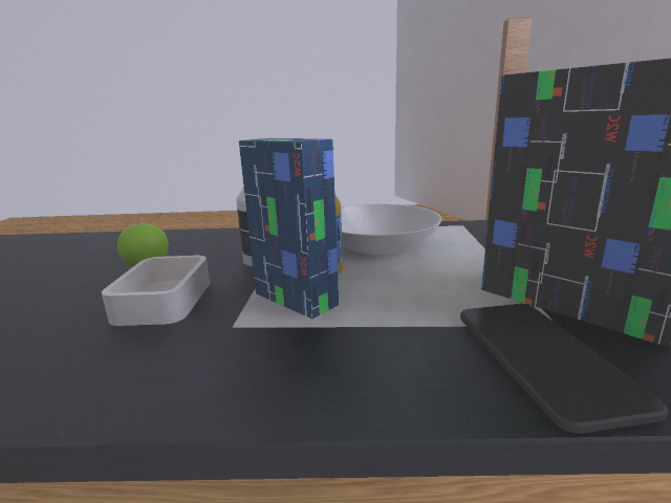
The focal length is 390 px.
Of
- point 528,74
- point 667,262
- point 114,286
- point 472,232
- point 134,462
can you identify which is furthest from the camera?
point 472,232

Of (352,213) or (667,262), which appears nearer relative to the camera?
(667,262)

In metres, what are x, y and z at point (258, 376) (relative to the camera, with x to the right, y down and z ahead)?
(-0.060, 0.098, 0.306)

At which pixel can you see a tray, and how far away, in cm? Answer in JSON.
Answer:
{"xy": [156, 280], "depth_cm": 48.7}

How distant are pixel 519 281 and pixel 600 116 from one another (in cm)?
16.5

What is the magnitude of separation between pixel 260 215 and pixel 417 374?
0.709 feet

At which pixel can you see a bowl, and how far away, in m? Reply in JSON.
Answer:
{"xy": [386, 224], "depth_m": 0.651}

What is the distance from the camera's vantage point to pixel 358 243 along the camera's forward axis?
0.518m

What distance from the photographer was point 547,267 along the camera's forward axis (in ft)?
1.239

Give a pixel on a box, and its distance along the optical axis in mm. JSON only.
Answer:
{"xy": [291, 221], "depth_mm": 369}

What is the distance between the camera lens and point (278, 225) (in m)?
0.385

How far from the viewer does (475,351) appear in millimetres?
327

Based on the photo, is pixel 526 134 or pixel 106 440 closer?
pixel 106 440

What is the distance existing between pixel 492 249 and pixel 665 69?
0.653 feet

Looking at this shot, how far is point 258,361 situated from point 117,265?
34.3cm

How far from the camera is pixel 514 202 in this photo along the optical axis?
0.386 meters

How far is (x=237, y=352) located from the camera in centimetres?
33.8

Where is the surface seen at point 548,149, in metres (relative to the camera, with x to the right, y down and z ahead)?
(0.191, -0.092, 0.351)

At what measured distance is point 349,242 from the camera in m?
0.525

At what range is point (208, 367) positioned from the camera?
320 mm
